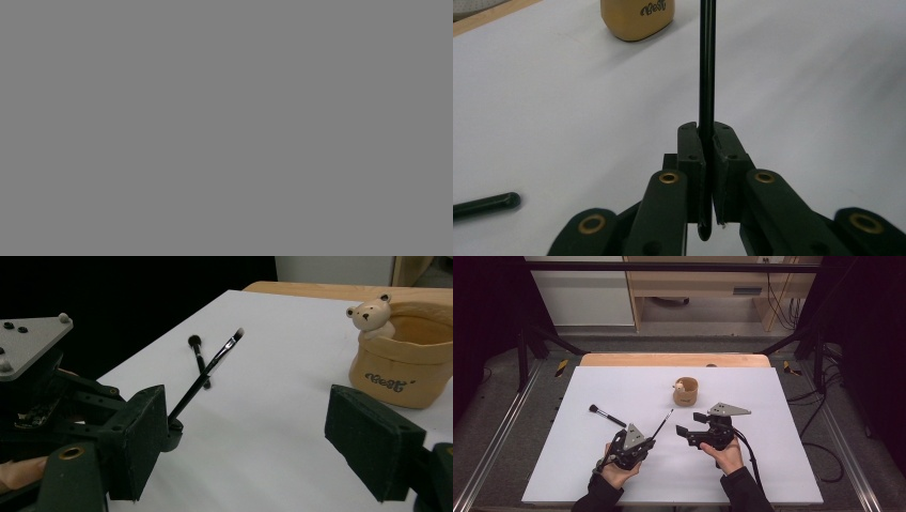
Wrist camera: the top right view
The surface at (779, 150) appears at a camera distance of 17.6 cm.
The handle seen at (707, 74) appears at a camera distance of 8.0 cm.
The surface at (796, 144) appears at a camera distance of 17.7 cm.
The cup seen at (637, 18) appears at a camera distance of 23.9 cm.
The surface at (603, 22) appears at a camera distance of 29.2 cm.
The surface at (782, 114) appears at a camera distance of 19.4 cm.
